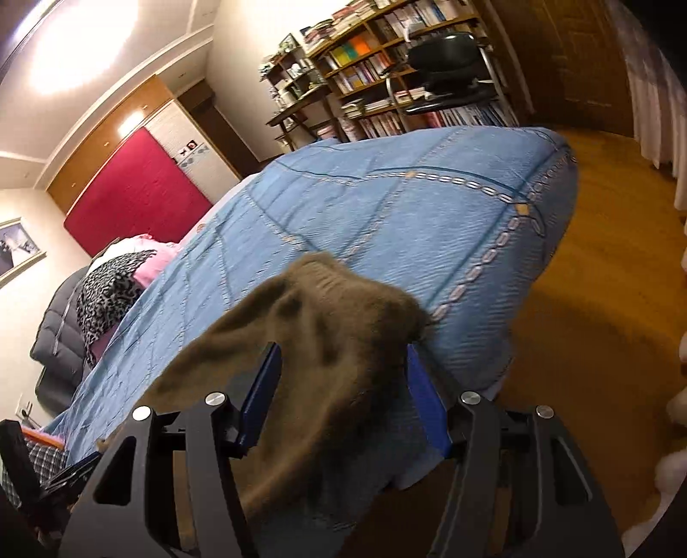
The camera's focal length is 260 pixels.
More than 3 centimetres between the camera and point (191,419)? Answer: yes
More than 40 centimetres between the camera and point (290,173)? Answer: yes
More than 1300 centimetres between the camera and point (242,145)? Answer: no
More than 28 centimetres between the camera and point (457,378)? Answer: no
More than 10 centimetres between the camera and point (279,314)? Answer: yes
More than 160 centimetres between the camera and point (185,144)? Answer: yes
